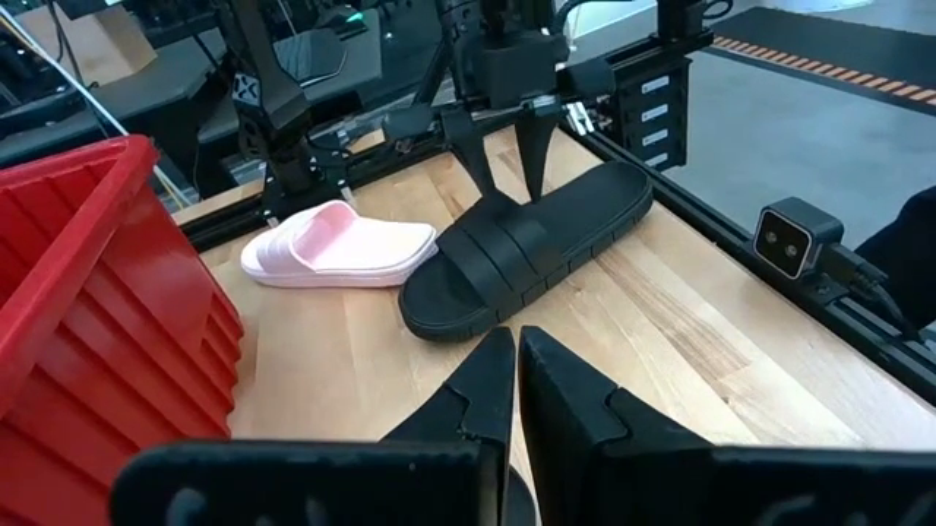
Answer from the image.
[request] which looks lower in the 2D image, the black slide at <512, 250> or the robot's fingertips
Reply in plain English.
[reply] In the 2D image, the robot's fingertips appear lower than the black slide at <512, 250>.
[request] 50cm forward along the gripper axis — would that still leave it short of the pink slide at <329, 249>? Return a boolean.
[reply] false
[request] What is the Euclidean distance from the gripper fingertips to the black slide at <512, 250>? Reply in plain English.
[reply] The straight-line distance between the gripper tips and the black slide at <512, 250> is 28.0cm.
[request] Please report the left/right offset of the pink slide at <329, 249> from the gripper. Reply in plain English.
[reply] The TCP must translate sideways to align with the pink slide at <329, 249>, by 16.9cm left.
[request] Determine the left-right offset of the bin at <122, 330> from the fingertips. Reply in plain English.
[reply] The horizontal offset in the image from the tool tip to the bin at <122, 330> is 23.7cm left.
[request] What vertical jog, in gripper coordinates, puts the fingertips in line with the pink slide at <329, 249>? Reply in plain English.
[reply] The gripper's vertical error to the pink slide at <329, 249>, expressed in its own frame, is 10.3cm down.
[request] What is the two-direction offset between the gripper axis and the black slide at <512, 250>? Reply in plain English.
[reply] The sideways and vertical offset from the gripper's axis to the black slide at <512, 250> is 2.1cm right and 6.3cm down.
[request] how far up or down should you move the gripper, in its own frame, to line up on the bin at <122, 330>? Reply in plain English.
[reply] The up/down offset of the bin at <122, 330> from the tool axis, in the gripper frame, is 8.6cm down.
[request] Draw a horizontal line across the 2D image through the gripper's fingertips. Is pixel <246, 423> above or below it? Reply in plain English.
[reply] In the 2D image, pixel <246, 423> is below the gripper's fingertips.
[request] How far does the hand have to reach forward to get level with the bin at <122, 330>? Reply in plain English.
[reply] In the pointing direction, the distance still to close between the jaws and the bin at <122, 330> is 17.3cm.
